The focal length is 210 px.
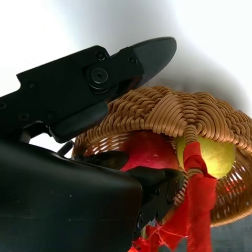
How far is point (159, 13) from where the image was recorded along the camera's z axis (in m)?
0.182

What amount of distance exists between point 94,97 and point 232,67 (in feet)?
0.595

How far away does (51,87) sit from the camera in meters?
0.074

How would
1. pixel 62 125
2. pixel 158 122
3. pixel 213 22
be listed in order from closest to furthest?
pixel 62 125 < pixel 158 122 < pixel 213 22

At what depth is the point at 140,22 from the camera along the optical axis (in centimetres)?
19.0

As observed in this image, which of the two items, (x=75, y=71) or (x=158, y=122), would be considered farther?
(x=158, y=122)

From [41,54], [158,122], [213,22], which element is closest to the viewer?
[158,122]

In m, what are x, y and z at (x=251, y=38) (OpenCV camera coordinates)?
(0.117, -0.082, 0.183)

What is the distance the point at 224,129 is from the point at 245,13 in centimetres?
10.9

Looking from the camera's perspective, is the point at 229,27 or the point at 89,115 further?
the point at 229,27

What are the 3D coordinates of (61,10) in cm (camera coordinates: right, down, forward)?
(-5.9, -10.6, 19.4)

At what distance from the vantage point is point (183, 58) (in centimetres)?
20.7

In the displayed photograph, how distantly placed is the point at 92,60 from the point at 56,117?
2.6 cm

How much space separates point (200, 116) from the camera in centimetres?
14.4

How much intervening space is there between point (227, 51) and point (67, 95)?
0.180 m

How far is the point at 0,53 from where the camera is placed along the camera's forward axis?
23.3 cm

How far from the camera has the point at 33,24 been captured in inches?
8.12

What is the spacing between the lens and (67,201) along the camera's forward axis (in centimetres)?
6.2

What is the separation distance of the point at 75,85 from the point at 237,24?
0.569 feet

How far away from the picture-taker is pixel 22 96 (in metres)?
0.071

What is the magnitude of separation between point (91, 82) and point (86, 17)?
14.5cm

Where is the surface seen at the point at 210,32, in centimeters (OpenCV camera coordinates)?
(7.8, -8.7, 18.6)

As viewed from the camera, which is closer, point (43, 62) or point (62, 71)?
point (62, 71)
